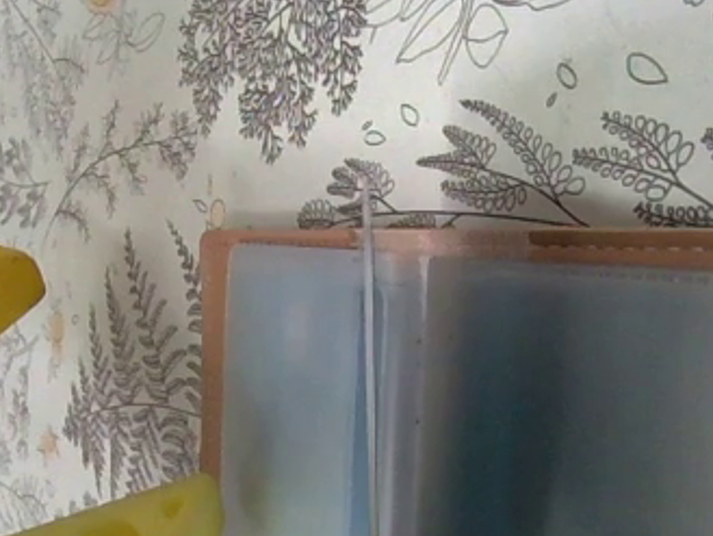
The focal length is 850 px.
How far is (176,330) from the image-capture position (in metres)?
0.225

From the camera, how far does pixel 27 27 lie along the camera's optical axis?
33.7 cm

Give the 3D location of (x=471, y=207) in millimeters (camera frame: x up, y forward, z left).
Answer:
(10, 138, -19)

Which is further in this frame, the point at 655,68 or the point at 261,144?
the point at 261,144

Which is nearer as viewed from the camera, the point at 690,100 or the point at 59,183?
the point at 690,100

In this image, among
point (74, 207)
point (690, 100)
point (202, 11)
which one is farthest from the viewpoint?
point (74, 207)

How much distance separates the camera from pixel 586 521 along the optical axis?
0.111 metres

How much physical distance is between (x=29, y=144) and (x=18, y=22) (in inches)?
2.09

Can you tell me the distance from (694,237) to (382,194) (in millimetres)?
65

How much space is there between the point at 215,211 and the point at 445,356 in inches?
3.61

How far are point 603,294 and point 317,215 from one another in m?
0.075

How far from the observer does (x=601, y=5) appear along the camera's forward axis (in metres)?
0.118

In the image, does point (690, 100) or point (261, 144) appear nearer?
point (690, 100)

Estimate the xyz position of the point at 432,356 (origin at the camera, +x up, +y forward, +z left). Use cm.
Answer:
(-1.5, 13.8, -1.2)

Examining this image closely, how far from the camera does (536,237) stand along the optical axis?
0.122 metres

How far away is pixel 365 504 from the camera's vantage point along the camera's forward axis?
0.478 ft

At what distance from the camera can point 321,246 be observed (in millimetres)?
160

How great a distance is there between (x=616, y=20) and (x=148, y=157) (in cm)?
15.6

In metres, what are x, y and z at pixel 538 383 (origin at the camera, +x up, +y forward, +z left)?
(-0.016, 0.119, -0.026)

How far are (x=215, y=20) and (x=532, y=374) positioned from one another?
0.131 metres

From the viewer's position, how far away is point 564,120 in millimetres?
123

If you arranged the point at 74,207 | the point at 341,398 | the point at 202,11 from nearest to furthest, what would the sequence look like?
the point at 341,398
the point at 202,11
the point at 74,207

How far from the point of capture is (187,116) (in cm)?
22.1
